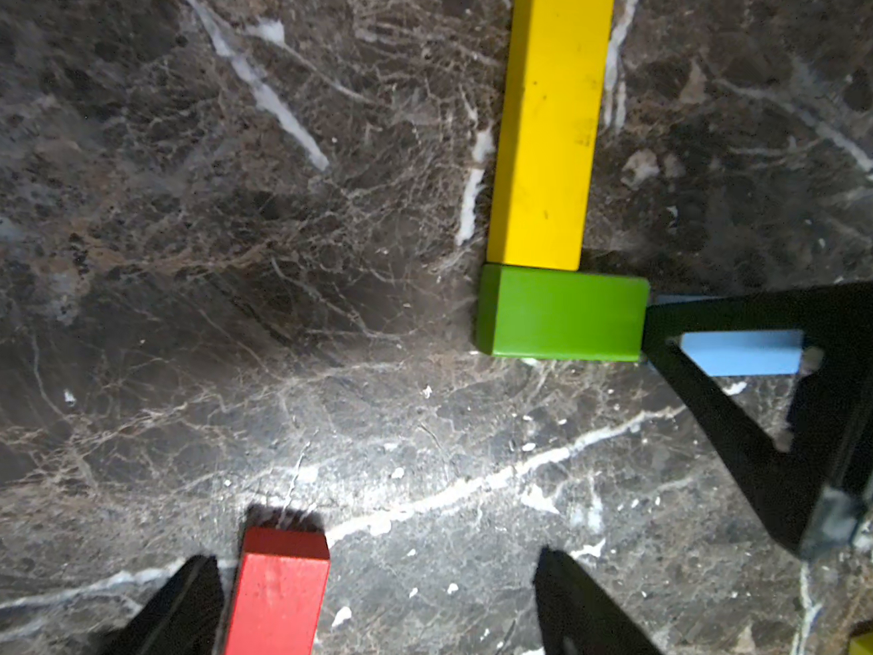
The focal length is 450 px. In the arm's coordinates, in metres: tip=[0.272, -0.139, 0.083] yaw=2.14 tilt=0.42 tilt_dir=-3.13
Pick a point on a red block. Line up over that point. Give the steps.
Red block: pixel (277, 630)
Where the gripper would land: (327, 445)
Error right in the image ≈ -0.019 m
Error up in the image ≈ -0.054 m
Image right, in the arm's axes = (cos(yaw), sin(yaw)) = (cos(2.14), sin(2.14)) = (-0.539, 0.842)
Image up, in the arm's axes = (-sin(yaw), cos(yaw)) = (-0.842, -0.539)
Move = error right * image right + error up * image up = -0.019 * (-0.539, 0.842) + (-0.054) * (-0.842, -0.539) = (0.056, 0.013) m
Goal = tip + move = (0.272, -0.139) + (0.056, 0.013) = (0.328, -0.126) m
Length of the move = sqrt(0.056^2 + 0.013^2) = 0.057 m
Lined up before moving (within 0.02 m)? 0.057 >= 0.02, so no
